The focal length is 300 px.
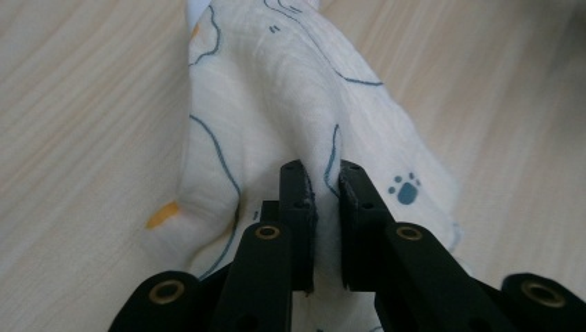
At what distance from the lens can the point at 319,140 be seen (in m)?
0.09

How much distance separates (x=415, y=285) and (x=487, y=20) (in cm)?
20.8

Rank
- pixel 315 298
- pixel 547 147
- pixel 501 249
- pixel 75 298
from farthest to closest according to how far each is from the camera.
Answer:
pixel 547 147 → pixel 501 249 → pixel 75 298 → pixel 315 298

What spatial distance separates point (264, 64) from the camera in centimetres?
9.5

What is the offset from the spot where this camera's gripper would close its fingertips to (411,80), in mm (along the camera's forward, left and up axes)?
(59, -58, 55)

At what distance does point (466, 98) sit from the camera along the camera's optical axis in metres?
0.17

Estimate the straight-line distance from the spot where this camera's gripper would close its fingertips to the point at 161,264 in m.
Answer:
0.07

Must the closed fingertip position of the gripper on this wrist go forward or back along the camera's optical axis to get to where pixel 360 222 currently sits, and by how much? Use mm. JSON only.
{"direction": "back", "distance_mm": 37}

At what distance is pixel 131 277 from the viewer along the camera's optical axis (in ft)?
0.41

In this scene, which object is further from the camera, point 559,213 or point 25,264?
point 559,213

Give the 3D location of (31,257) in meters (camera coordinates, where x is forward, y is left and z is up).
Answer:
(0.122, 0.107, -0.038)

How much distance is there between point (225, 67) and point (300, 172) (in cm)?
4.3

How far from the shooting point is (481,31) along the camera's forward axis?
18.9 cm

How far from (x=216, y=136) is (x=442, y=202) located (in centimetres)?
12.1

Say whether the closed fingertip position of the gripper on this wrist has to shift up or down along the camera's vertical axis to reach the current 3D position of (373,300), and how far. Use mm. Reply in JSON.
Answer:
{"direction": "down", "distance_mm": 32}

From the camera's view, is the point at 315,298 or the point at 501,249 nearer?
the point at 315,298

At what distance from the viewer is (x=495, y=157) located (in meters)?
0.17

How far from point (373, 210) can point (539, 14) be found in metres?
0.22

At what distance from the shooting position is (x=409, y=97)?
0.553 ft

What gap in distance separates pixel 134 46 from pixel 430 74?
6.44 inches

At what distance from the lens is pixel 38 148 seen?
0.13 metres

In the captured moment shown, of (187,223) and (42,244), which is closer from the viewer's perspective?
(187,223)

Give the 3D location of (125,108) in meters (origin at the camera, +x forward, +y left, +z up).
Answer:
(0.143, 0.080, 0.027)

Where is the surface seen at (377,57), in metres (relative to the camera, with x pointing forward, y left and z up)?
(0.172, -0.050, 0.062)

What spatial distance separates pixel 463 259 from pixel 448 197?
0.03 metres

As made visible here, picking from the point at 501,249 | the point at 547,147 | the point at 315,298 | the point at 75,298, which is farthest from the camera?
the point at 547,147

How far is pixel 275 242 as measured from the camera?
6.7 centimetres
